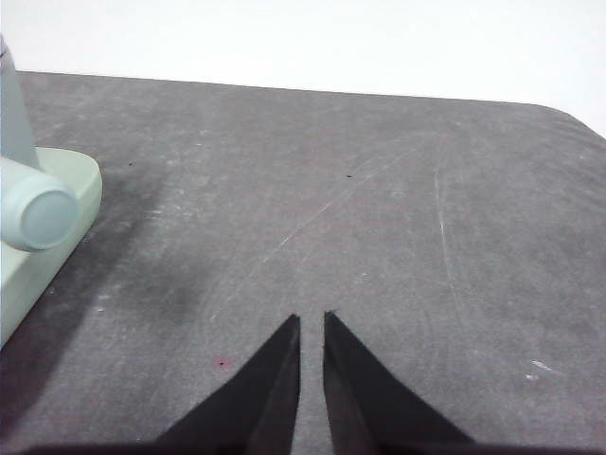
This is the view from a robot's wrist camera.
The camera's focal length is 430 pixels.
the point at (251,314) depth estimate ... 0.281 metres.
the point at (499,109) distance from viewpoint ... 0.691 metres.
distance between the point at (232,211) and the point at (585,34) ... 0.620 metres.
